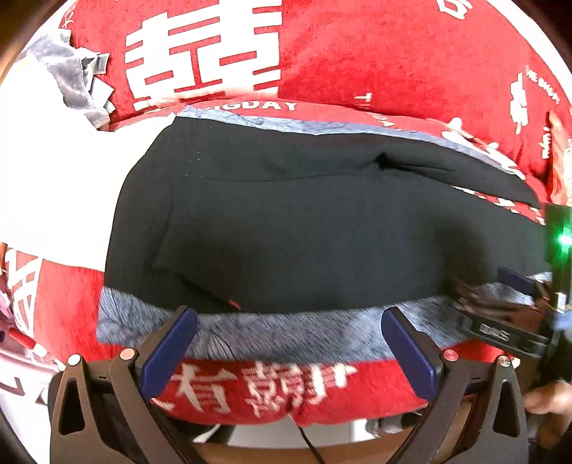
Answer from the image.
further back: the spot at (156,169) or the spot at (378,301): The spot at (156,169)
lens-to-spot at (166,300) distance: 152mm
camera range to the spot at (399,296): 166mm
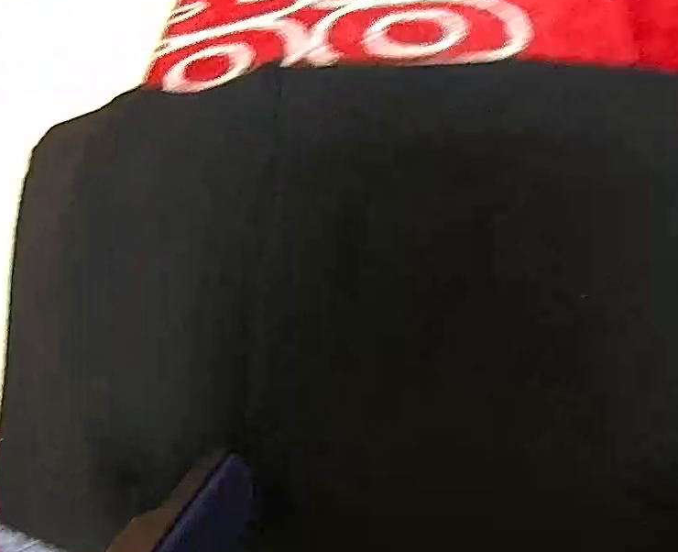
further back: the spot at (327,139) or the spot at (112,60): The spot at (112,60)
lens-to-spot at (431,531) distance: 110mm
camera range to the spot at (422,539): 110mm
